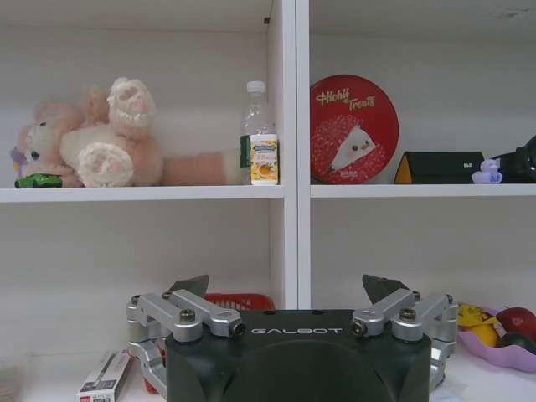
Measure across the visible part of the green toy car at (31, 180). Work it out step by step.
True size: about 7.6 cm
Opposite edges: (15, 180), (62, 180)
Size in the image = 62 - 15 = 47 px
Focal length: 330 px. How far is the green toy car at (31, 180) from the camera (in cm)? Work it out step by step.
Distance from the camera = focal length * true size / size in the image = 330 * 7.6 / 47 = 53.4 cm
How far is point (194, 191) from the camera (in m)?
0.46
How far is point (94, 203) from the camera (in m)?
0.68
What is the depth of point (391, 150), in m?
0.65
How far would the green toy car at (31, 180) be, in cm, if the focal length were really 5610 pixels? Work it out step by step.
Distance from the camera = focal length * true size / size in the image = 5610 * 7.6 / 47 = 907.1 cm
